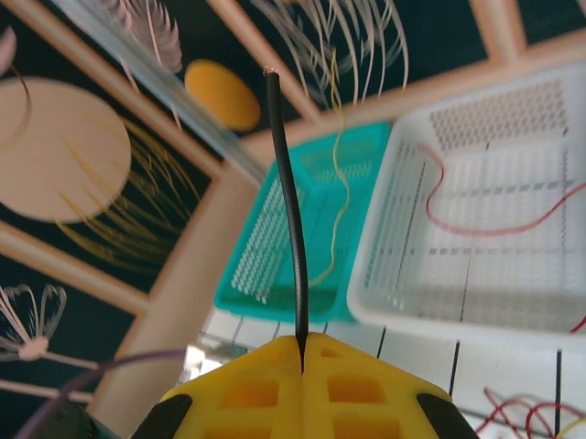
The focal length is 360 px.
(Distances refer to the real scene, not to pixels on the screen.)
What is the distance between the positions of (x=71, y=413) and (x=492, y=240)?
48.7 centimetres

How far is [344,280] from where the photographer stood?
461mm

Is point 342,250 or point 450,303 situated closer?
point 450,303

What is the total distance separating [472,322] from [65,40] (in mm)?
812

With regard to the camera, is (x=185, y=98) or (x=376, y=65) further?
(x=185, y=98)

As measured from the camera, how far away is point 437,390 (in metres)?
0.06

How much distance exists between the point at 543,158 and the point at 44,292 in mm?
812

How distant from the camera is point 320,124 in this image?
0.74m

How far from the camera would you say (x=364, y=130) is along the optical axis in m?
0.61

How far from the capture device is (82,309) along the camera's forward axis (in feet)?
2.17

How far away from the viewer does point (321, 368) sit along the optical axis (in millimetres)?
72

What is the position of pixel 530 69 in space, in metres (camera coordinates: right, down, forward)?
(0.327, -0.213, 0.493)

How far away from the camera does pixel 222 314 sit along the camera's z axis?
0.74 meters

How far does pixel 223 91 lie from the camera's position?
759 mm

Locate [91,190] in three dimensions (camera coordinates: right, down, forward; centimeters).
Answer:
(-38.2, -6.2, 68.1)

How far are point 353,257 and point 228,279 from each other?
0.819ft

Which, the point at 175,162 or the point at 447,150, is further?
the point at 175,162

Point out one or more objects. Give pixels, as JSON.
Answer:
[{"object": "black cable", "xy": [288, 210]}]
